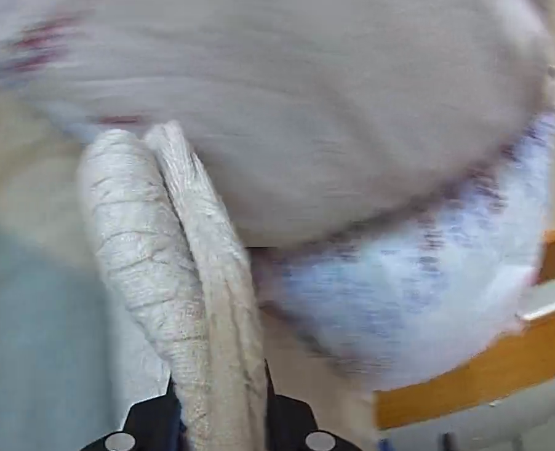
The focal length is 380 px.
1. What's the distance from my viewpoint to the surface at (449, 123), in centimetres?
approximately 19.9 centimetres
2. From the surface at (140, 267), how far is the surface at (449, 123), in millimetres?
approximately 182 millimetres
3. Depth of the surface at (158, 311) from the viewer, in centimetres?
approximately 10.7 centimetres
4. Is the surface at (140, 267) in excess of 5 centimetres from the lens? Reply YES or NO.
YES
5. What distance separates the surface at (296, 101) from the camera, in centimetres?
approximately 17.3 centimetres
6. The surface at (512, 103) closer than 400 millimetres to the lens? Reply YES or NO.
YES
